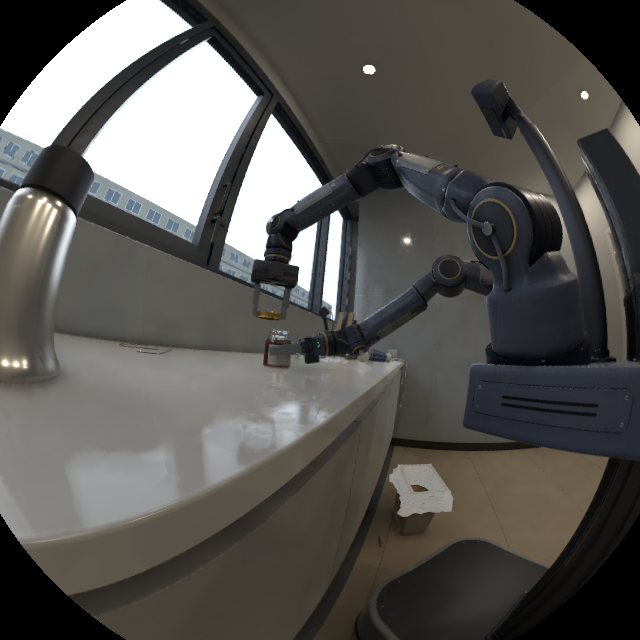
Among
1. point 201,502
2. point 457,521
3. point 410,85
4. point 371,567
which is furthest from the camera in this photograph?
point 410,85

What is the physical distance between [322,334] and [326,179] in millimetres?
1941

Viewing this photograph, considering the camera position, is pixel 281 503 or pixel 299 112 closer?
pixel 281 503

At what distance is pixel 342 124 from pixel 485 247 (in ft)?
6.733

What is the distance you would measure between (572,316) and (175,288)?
924 millimetres

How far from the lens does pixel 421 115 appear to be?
1.174 metres

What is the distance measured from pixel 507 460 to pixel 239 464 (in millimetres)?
2203

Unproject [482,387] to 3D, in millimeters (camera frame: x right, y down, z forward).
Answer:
(182, 75, 199)

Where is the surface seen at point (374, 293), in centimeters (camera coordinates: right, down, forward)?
(51.8, -25.2, 209.1)

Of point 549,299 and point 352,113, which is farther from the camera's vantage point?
point 352,113

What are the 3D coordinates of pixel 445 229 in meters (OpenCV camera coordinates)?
(1.251, -0.902, 1.882)

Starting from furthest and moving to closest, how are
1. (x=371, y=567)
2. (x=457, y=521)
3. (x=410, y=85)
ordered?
(x=410, y=85), (x=457, y=521), (x=371, y=567)

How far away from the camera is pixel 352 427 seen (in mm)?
357

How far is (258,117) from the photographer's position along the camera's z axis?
92.4 cm

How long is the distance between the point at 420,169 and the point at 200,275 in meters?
0.773

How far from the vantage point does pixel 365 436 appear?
0.445 metres

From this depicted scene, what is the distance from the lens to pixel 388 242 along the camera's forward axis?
6.904 feet

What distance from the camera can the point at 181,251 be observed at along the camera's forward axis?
69.4 cm

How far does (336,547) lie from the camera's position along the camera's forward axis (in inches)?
12.98

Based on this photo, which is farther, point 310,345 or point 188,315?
point 188,315

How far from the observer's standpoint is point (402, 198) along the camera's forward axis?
210.3cm

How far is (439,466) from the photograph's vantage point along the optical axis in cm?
130.3

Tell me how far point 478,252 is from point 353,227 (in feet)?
8.740
